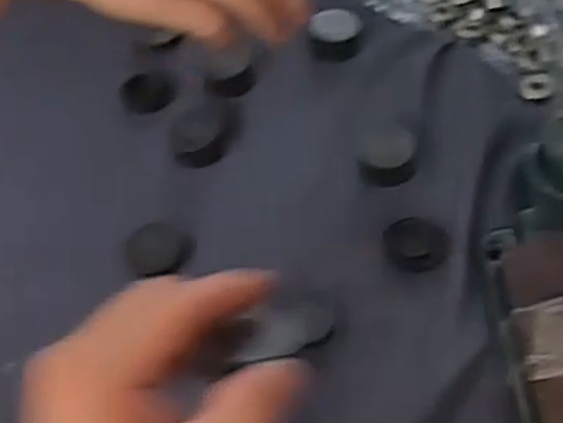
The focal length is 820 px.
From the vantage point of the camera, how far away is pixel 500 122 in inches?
18.94

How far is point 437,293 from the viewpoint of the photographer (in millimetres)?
425

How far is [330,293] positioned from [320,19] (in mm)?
204

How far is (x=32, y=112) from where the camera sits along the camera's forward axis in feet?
1.712

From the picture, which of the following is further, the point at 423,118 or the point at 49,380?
the point at 423,118

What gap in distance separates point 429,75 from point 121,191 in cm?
20.7

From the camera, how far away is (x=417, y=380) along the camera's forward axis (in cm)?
39.2

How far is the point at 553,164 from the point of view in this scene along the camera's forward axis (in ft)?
1.405

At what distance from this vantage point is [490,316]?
0.409 meters

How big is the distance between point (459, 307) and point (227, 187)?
154mm

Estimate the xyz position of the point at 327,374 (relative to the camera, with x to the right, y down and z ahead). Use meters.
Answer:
(0.022, 0.079, 0.397)

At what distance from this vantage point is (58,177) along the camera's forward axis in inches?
19.12

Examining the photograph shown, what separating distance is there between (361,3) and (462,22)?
73 millimetres

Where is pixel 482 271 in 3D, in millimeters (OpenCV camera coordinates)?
(104, 31, 427)

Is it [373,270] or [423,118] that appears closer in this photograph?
[373,270]

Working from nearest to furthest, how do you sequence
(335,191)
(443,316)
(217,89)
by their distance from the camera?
(443,316)
(335,191)
(217,89)

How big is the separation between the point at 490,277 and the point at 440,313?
33 millimetres

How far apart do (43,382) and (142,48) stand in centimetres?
33.1

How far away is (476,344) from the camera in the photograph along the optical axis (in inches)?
15.74

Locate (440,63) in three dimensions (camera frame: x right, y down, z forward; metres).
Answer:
(0.102, -0.095, 0.525)

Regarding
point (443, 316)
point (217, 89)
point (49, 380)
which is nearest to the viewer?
point (49, 380)

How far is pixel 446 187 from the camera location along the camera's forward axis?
1.522ft

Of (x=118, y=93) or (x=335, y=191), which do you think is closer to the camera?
(x=335, y=191)
